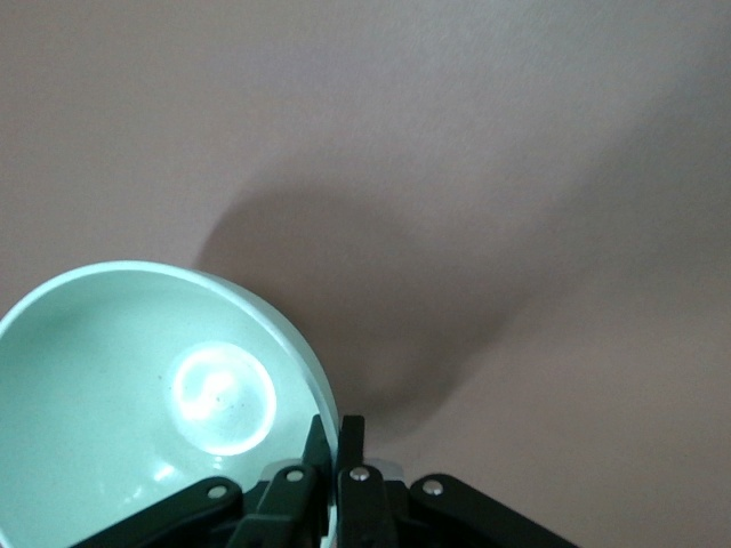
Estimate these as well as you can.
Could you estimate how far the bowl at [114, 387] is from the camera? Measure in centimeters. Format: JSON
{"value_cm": 17.6}
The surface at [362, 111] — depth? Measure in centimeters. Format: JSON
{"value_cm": 18.7}
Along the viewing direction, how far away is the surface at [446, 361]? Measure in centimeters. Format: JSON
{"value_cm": 20.7}
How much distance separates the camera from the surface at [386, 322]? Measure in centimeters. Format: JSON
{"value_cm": 20.7}
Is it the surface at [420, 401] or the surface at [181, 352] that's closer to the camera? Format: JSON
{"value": "surface at [181, 352]"}
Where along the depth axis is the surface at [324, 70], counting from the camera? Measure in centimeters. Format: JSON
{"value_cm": 18.5}
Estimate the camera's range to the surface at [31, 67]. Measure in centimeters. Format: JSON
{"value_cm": 20.5}
